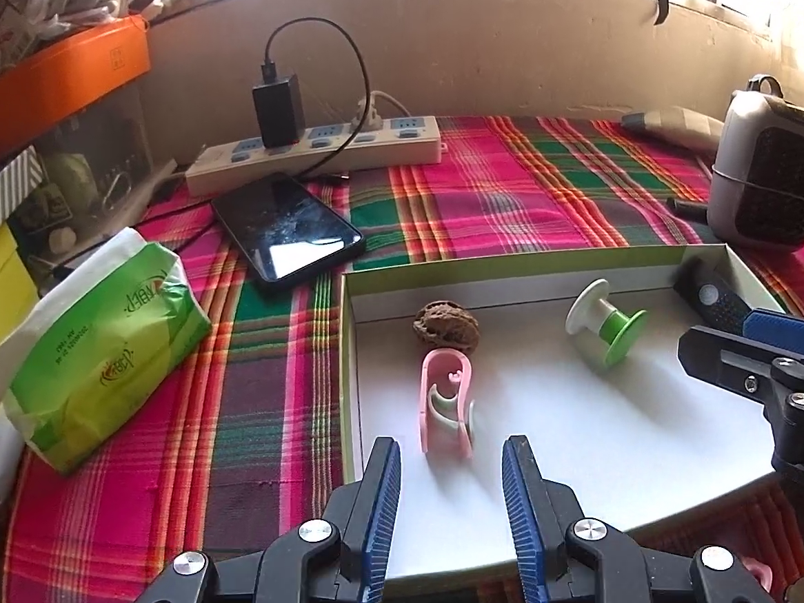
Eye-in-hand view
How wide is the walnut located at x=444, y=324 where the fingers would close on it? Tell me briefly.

Close to 2.1 cm.

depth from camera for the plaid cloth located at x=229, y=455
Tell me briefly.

The depth is 17.4 cm.

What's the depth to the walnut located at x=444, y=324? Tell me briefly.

19.4 cm or so.

